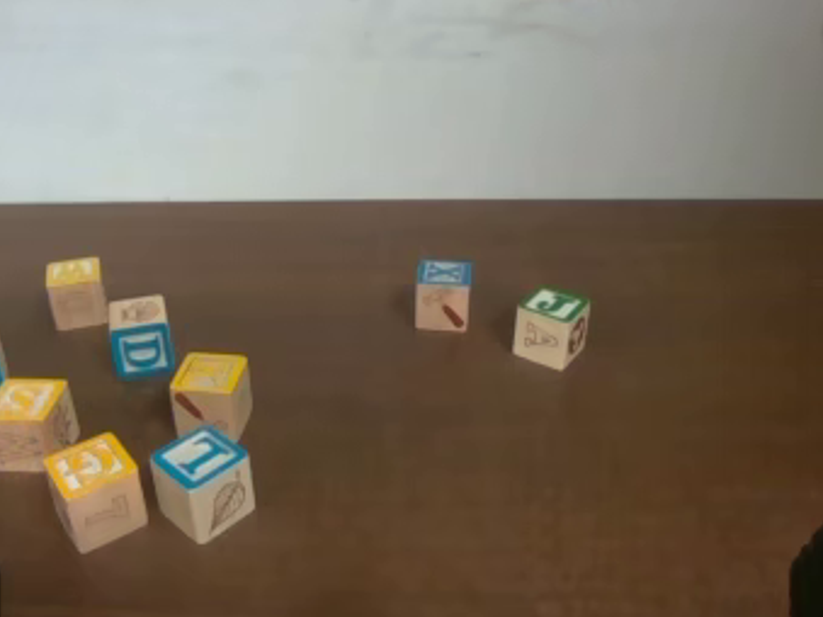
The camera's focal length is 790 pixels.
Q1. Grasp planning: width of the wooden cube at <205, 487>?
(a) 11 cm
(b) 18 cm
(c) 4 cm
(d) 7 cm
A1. c

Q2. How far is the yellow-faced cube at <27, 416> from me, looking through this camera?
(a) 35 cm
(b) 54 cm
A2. a

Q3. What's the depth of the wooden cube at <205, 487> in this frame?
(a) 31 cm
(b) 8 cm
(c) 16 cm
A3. a

